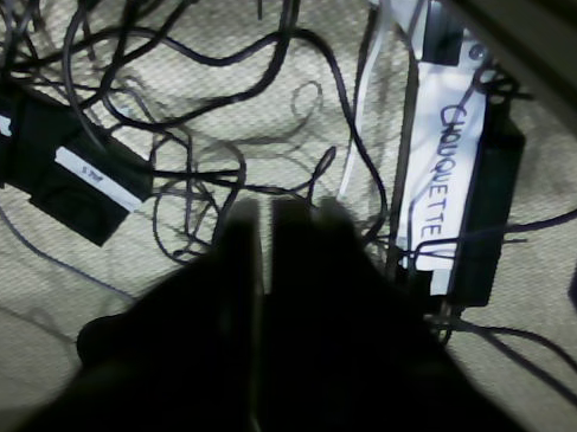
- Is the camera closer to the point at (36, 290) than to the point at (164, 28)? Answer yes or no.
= No.
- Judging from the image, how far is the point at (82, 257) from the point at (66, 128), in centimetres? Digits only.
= 18.6
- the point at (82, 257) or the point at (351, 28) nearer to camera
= point at (351, 28)
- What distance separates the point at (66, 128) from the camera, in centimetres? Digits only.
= 65.1
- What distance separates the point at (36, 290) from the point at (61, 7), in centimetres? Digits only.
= 35.0
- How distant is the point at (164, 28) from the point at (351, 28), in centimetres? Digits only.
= 18.3
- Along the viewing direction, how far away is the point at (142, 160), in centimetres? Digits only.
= 68.9
